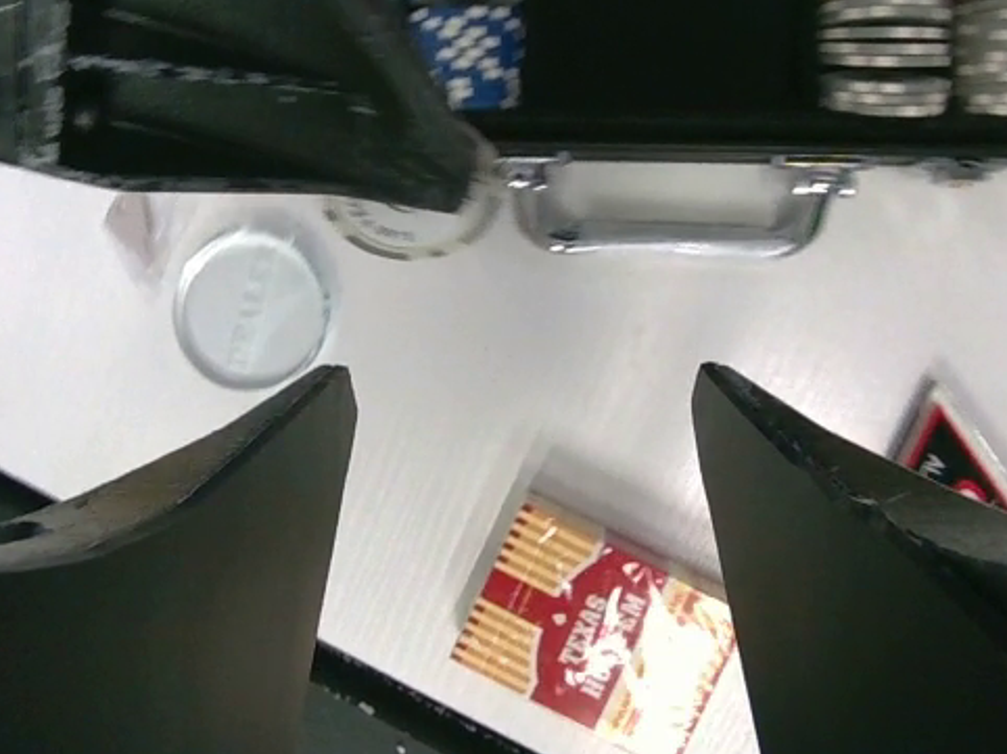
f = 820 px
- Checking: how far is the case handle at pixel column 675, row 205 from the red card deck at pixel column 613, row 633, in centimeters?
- Best guess: 15.9 cm.
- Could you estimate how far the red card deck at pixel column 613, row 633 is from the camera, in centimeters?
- It's roughly 29.3 cm from the lens.
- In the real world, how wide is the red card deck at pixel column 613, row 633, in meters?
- Approximately 0.090 m.
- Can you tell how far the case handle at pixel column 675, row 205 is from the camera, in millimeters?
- 311 mm or so.
